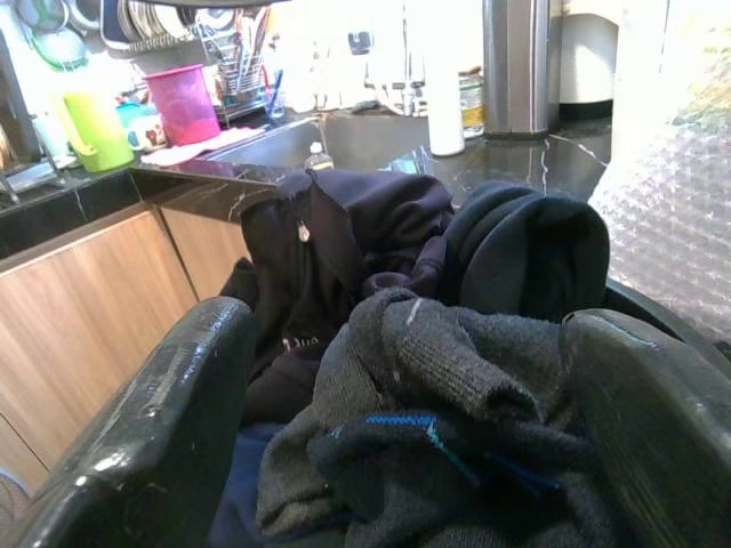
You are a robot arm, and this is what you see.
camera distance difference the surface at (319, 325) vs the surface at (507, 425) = 15.5 centimetres
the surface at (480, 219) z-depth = 23.6 centimetres
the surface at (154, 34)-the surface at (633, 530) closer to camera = the surface at (633, 530)
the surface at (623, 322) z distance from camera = 8.7 centimetres
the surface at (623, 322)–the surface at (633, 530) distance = 3.6 centimetres
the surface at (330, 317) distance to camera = 25.1 centimetres
